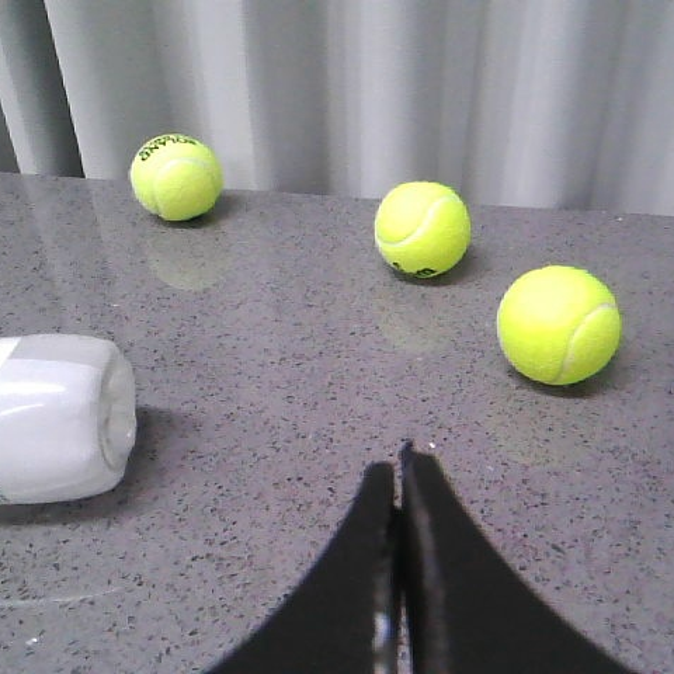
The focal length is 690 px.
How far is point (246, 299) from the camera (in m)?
0.467
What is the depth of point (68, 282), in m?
0.481
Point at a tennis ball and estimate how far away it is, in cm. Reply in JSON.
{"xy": [558, 315], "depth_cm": 36.0}
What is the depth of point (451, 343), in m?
0.427
